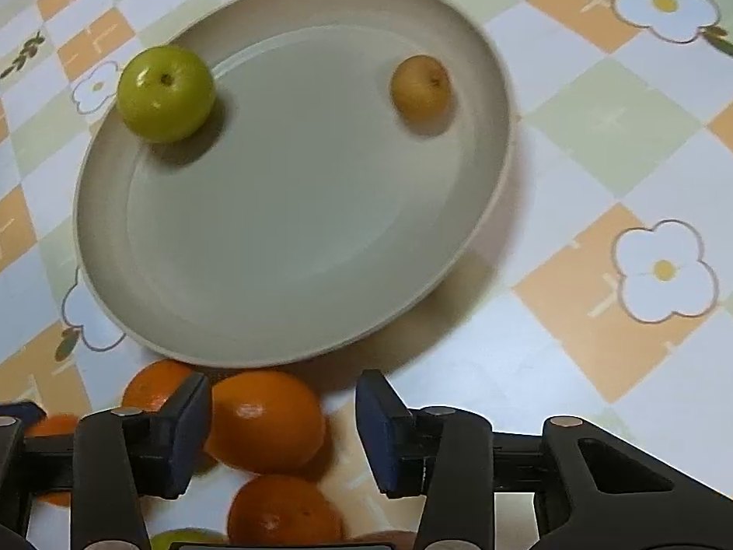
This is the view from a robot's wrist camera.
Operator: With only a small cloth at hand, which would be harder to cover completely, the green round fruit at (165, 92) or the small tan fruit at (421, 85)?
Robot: The green round fruit
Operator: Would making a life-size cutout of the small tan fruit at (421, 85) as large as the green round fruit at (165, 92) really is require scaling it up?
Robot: Yes
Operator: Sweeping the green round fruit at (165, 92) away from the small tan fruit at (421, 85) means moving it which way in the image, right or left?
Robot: Left
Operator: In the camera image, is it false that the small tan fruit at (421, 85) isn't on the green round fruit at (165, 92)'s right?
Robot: Yes
